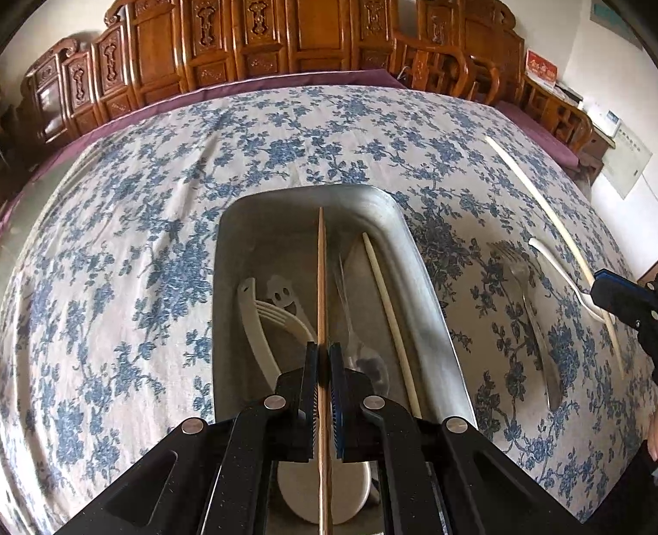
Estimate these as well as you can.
Prompt: Give an estimate of the distance between the blue floral cloth at (129, 250) and the surface at (245, 77). I need it in centimetres. Number only.
Response: 105.5

Prompt: What is the distance between the camera and the cream chopstick at (389, 319) in centimetres? Number only.
Response: 18.4

Prompt: Which of the two, the blue floral cloth at (129, 250) or the white fork at (277, 312), is further from the camera?
Response: blue floral cloth

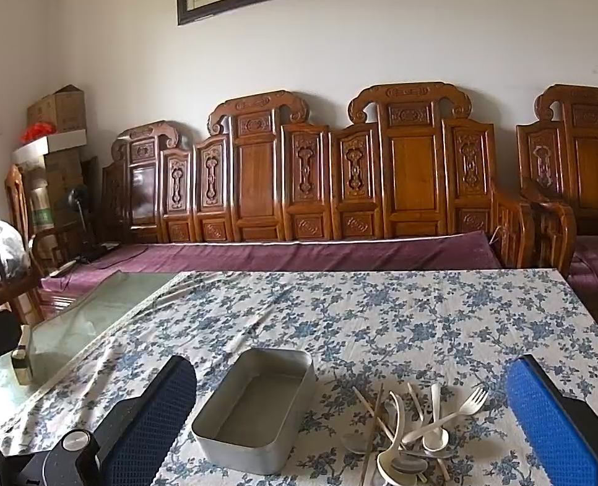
Prompt: Give an estimate of the distance between the surface at (56, 96) and the rectangular metal tin at (251, 410). I need it in centimetres. Number only.
Response: 224.0

Prompt: What is the distance between the camera and the rectangular metal tin at (251, 410) in centimetres? Number only.
Response: 53.8

Prompt: Which of the two, the surface at (56, 96) or the surface at (431, 104), is further from the camera?
Response: surface at (56, 96)

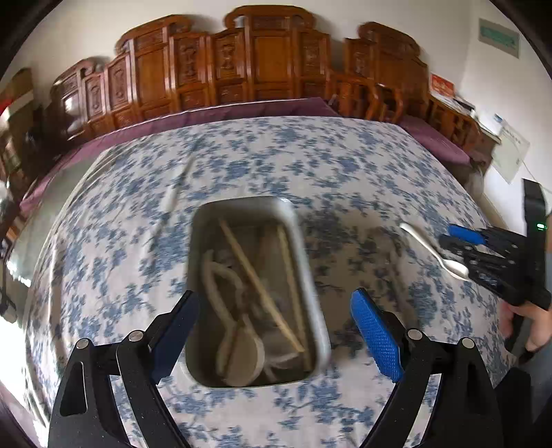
Prompt: Give an estimate of the distance between the grey metal tray at (238, 203) and the surface at (217, 403). I need it in centimetres. Number only.
Response: 23.8

Prompt: What is the distance between the camera and the grey metal tray at (238, 203) in centimetres? Number only.
Response: 26.7

Prompt: Which of the two, the surface at (242, 159) or the long pale utensil at (263, 289), is further from the camera?
Response: surface at (242, 159)

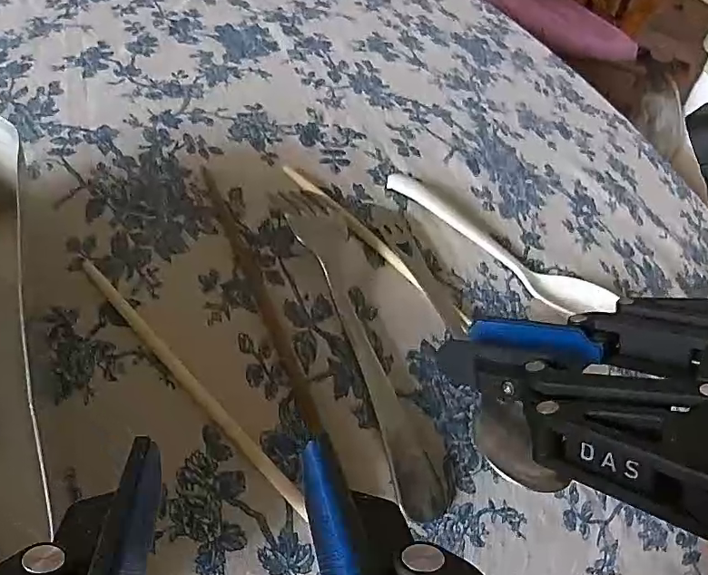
Prompt: Give an estimate of the distance between the surface at (236, 236) and the surface at (625, 384). I need it in centimetres. Number only.
Response: 18.3

Prompt: What is the distance between the camera and the surface at (369, 151) in centimetres? Number only.
Response: 33.3

Prompt: Which of the two, the surface at (236, 236) or the surface at (259, 504), is further from the camera?
Response: surface at (236, 236)

